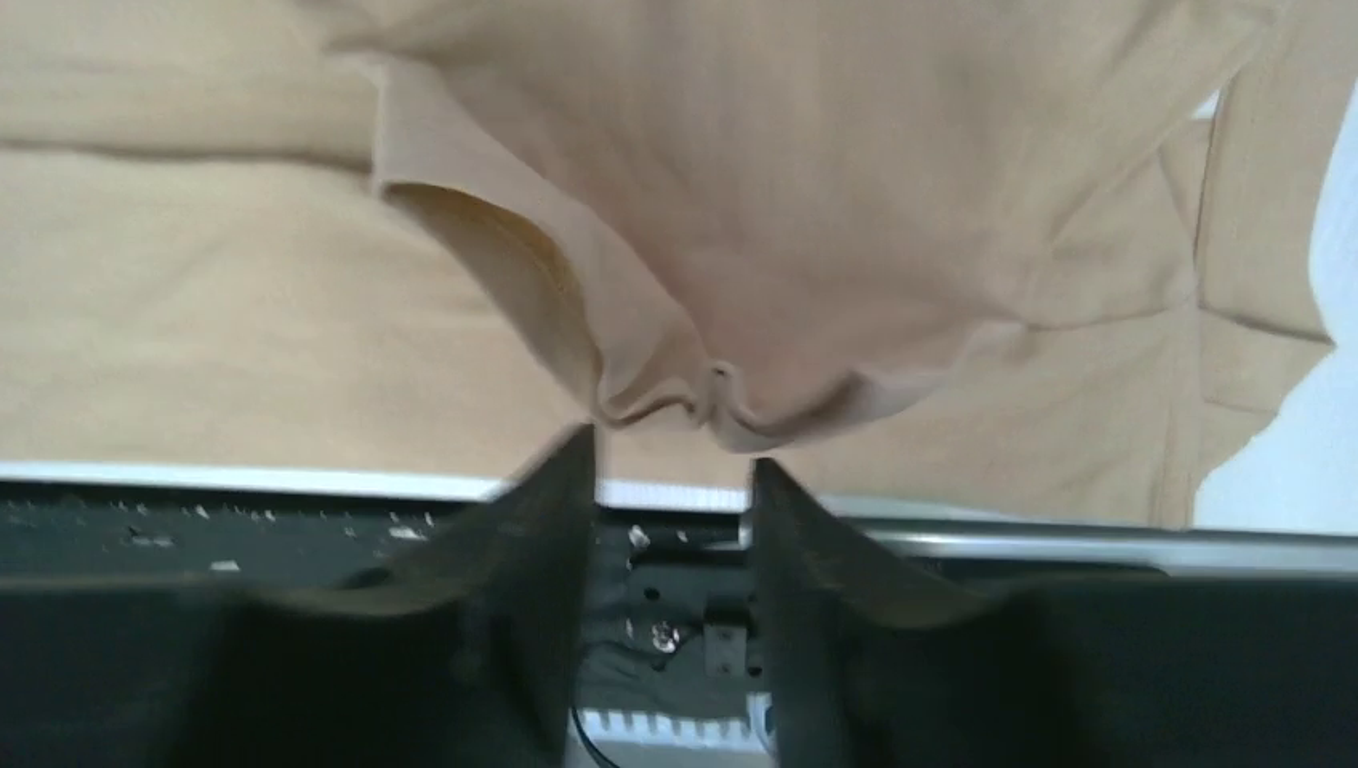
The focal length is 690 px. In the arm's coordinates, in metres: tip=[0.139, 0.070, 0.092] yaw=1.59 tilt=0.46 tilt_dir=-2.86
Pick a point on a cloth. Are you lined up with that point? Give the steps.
Cloth: at (955, 143)
Where the gripper would land: (705, 338)
Offset right in the picture ≈ 0.067 m
Offset up in the picture ≈ 0.060 m
Picture right, in the arm's axes = (cos(yaw), sin(yaw)) = (cos(1.59), sin(1.59)) = (-0.019, 1.000)
Picture up, in the arm's axes = (-sin(yaw), cos(yaw)) = (-1.000, -0.019)
Move = offset right * picture right + offset up * picture up = 0.067 * (-0.019, 1.000) + 0.060 * (-1.000, -0.019) = (-0.061, 0.066) m
Target = tip + move = (0.139, 0.070) + (-0.061, 0.066) = (0.078, 0.136) m
Distance to move = sqrt((-0.061)^2 + 0.066^2) = 0.090 m
Lined up (within 0.02 m)? 0.090 >= 0.02, so no
